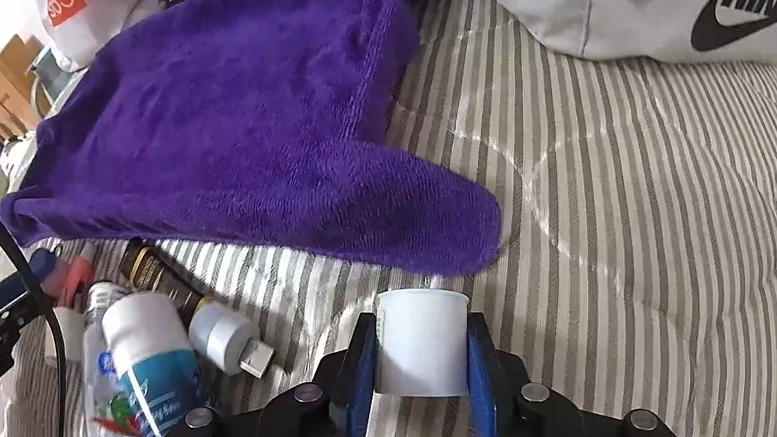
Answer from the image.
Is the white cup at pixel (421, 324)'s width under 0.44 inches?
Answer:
no
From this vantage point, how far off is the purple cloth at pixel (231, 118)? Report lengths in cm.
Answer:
18.1
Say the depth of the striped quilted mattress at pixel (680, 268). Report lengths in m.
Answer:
0.124
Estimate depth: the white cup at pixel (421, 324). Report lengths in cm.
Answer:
9.8
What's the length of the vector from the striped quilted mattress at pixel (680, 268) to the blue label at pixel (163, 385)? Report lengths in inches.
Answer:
8.0
